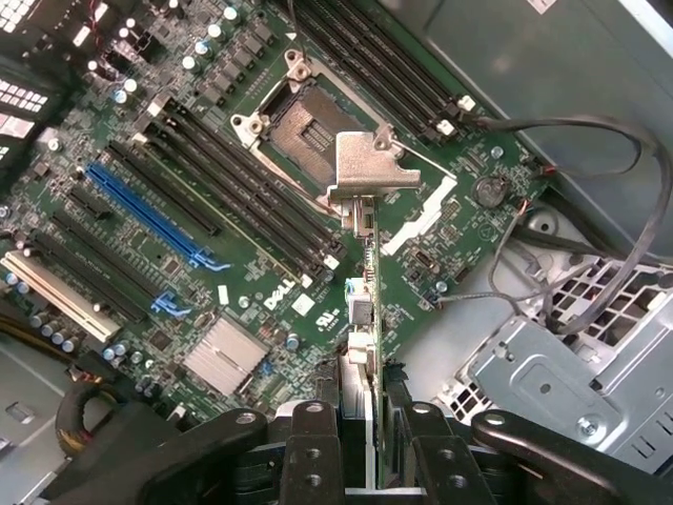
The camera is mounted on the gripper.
The spot at (399,351) vs the spot at (636,134): how much deeper into the scene is the first? No need to be exact.
=> 130 millimetres
The spot at (135,230) vs the spot at (569,71): how much deeper into the scene is the first? No need to be exact.
=> 90 millimetres
From the camera, how far is the spot at (289,110)? No need to be exact.
=> 276 millimetres
Checking: how far is the spot at (289,110) from the spot at (45,303)? No need to be exact.
=> 215 millimetres
dist the spot at (399,351) to the spot at (135,230)? No need to be exact.
=> 212 millimetres
distance from camera to the spot at (45,303)? No need to be exact.
=> 285 millimetres
Taking depth into account, what's the distance between the spot at (569,71) and the spot at (46,141)? No need to be exact.
=> 316 millimetres
How far does the spot at (46,141) lie from the point of view of this shot? No need to be exact.
=> 275 millimetres
